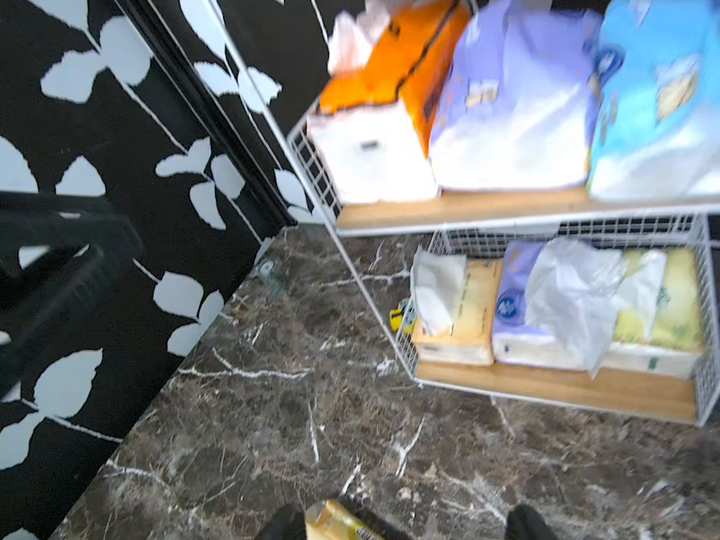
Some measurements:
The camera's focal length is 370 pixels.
hey which is nearer the gripper tips, the pale yellow tissue pack at 667,355 or the orange pack at 403,74? Tell me briefly.
It's the orange pack.
